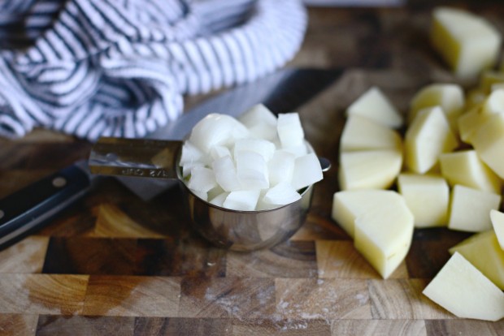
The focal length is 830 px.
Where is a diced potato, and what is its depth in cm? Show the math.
Position in the image: (375, 226)
Edge pixels: (349, 191), (402, 260)
Apparent size = sqrt((402 - 349)^2 + (260 - 191)^2) = 87 px
Real size: about 4.7 cm
Distance = focal length * real size / apparent size = 830 * 4.7 / 87 = 44.8 cm
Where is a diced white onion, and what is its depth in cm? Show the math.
Position in the image: (306, 171)
Edge pixels: (297, 189), (315, 154)
Apparent size = sqrt((315 - 297)^2 + (189 - 154)^2) = 39 px
Real size: about 2.0 cm
Distance = focal length * real size / apparent size = 830 * 2.0 / 39 = 42.6 cm
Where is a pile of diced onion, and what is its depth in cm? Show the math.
Position in the image: (249, 160)
Edge pixels: (180, 160), (318, 160)
Apparent size = 318 - 180 = 138 px
Real size: about 7.1 cm
Distance = focal length * real size / apparent size = 830 * 7.1 / 138 = 42.7 cm
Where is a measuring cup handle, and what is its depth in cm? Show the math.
Position in the image: (135, 157)
Edge pixels: (89, 157), (177, 158)
Apparent size = sqrt((177 - 89)^2 + (158 - 157)^2) = 88 px
Real size: about 4.7 cm
Distance = focal length * real size / apparent size = 830 * 4.7 / 88 = 44.3 cm
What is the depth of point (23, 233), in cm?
44.6
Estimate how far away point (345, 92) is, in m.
0.539
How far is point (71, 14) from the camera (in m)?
0.482
